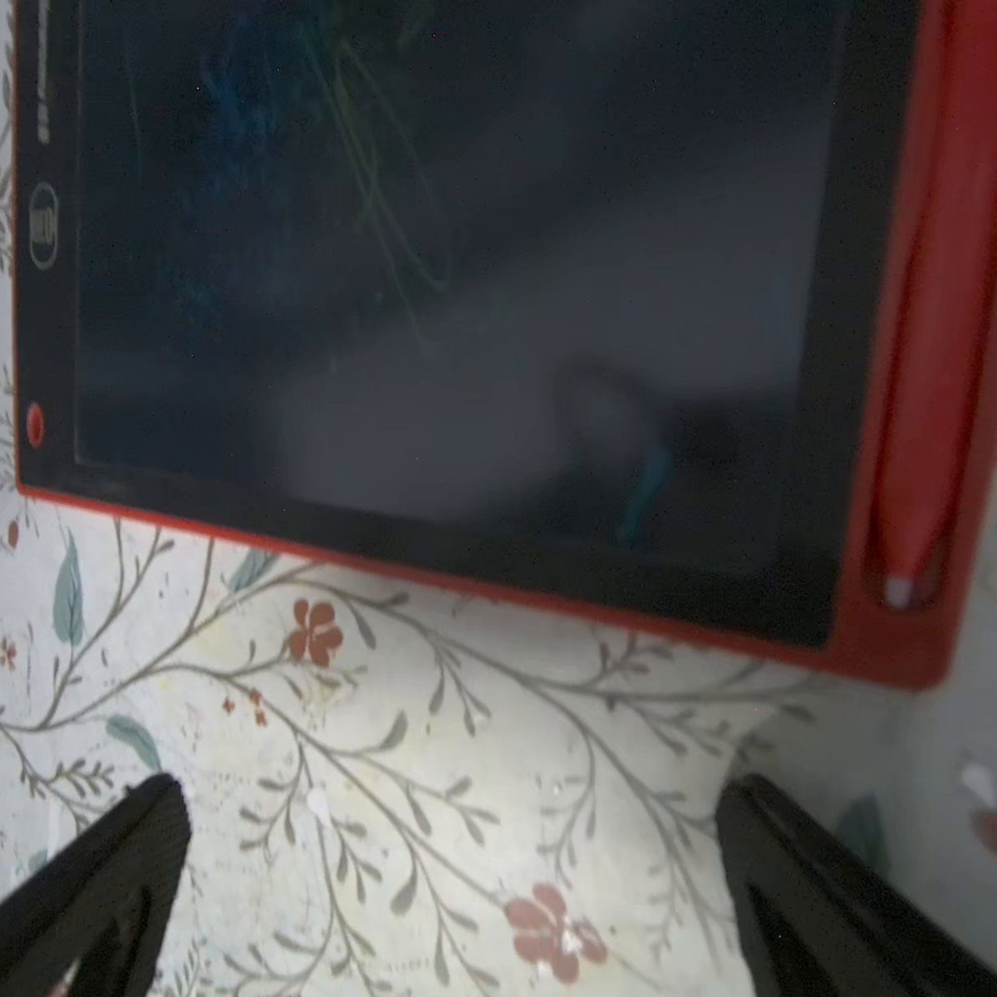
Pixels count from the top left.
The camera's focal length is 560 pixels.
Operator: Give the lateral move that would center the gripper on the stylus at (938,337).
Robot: To be in line with the stylus at (938,337), the fingertips should slide 2.7 inches to the right.
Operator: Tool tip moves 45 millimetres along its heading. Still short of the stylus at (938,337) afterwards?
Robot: nope
